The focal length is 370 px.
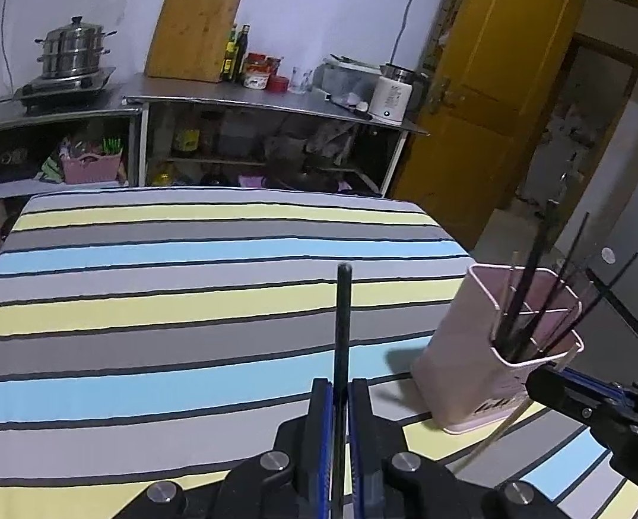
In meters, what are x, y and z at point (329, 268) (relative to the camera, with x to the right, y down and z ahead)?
(0.014, 0.012, 0.499)

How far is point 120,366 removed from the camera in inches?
11.68

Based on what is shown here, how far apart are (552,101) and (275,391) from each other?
378.5 centimetres

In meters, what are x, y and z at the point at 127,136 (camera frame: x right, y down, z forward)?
(-0.661, -0.435, 1.085)

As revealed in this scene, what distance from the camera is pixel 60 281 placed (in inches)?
13.94

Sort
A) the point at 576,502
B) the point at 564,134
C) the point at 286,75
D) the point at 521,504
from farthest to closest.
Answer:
the point at 564,134 → the point at 286,75 → the point at 576,502 → the point at 521,504

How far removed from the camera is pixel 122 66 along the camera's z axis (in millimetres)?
1239

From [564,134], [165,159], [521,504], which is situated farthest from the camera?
[564,134]

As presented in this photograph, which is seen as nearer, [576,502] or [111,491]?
[111,491]

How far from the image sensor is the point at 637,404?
13.4 centimetres

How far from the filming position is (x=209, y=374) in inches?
12.54

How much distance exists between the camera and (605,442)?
0.101 m

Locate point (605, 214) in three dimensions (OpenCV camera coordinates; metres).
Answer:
(2.333, -0.442, 2.315)

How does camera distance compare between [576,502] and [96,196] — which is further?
[96,196]

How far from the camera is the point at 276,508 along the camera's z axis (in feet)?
0.217

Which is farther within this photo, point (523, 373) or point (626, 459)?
point (523, 373)

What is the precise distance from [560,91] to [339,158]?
279.9 cm

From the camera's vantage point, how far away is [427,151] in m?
1.640

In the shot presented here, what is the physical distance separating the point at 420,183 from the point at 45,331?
171.8 cm

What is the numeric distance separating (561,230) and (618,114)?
3.968ft

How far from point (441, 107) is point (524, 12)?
28.37 inches

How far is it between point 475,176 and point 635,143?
65.92 inches

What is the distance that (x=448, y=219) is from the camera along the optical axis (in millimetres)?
2008
